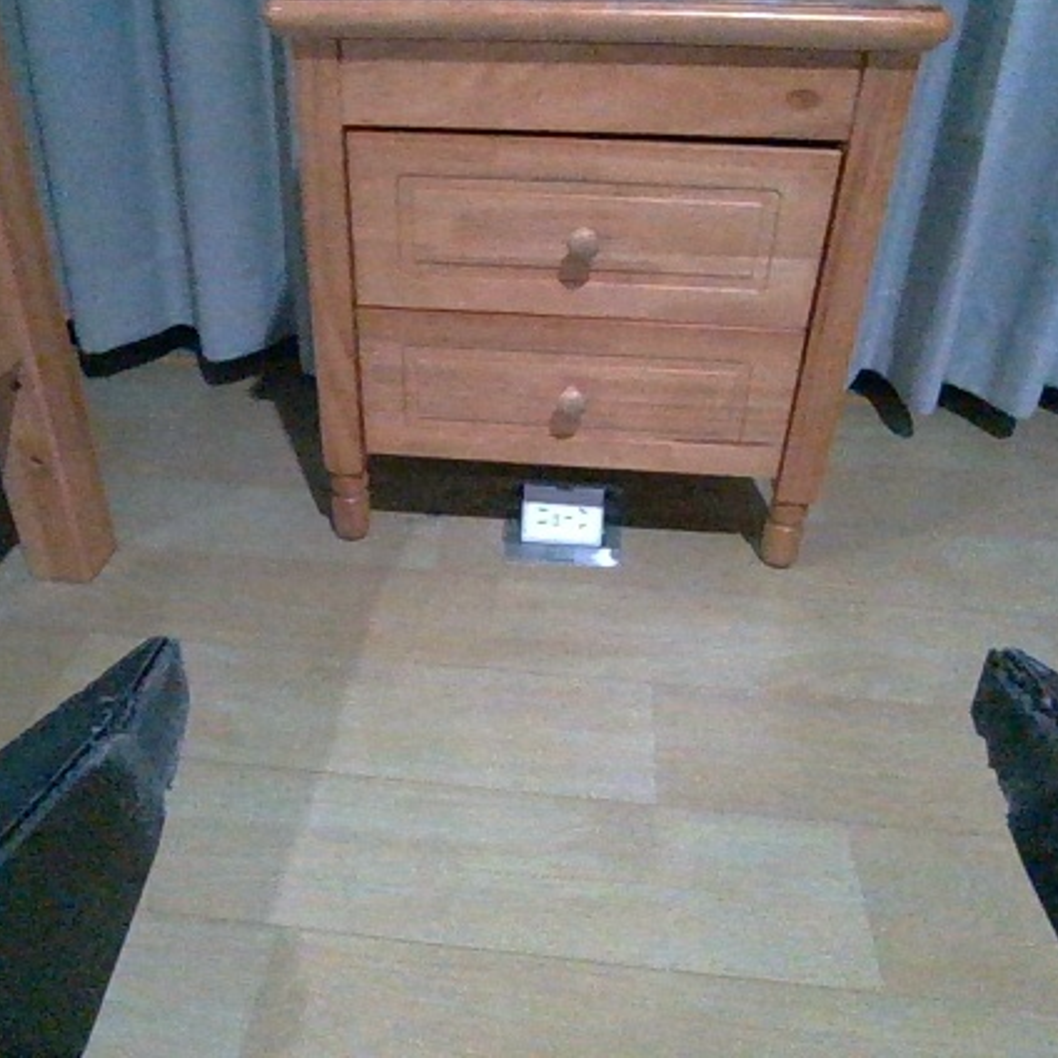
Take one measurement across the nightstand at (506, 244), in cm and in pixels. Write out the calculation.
Real span: about 44.1 cm
Edge pixels: (306, 232), (869, 268)
Span in pixels = sqrt((869 - 306)^2 + (268 - 232)^2) = 564 px
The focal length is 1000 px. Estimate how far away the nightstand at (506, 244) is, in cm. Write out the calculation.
Depth = focal length * real span / span in pixels = 1000 * 44.1 / 564 = 78.2 cm
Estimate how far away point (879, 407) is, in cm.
121.6
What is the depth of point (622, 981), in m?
0.603
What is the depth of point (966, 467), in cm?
109.8
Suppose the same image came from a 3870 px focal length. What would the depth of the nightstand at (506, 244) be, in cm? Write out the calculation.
Depth = focal length * real span / span in pixels = 3870 * 44.1 / 564 = 302.6 cm
